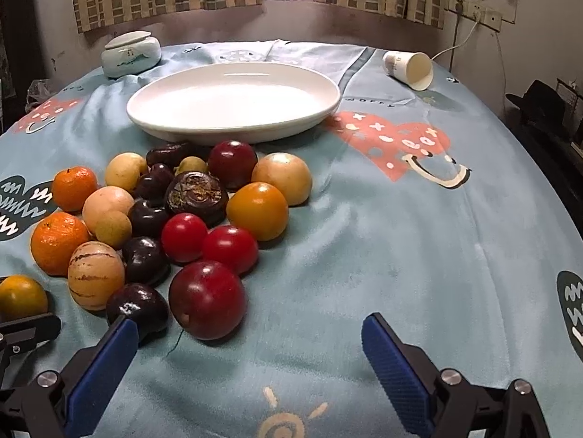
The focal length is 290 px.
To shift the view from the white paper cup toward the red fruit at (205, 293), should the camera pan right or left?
left
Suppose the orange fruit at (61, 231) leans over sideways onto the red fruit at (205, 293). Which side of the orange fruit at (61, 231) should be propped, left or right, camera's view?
right
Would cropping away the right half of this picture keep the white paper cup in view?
no
